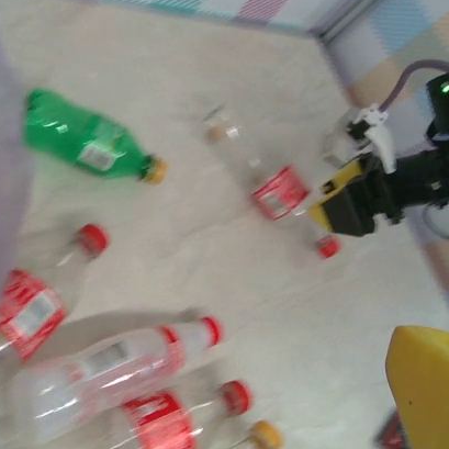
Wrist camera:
**A hand reaching in from which edge of the photo is more likely to knock the green bottle at pixel column 62, row 128, right or left?**
left

**Answer true or false: in the wrist camera view, the gripper is to the left of the white bottle at pixel column 57, row 394.**
false

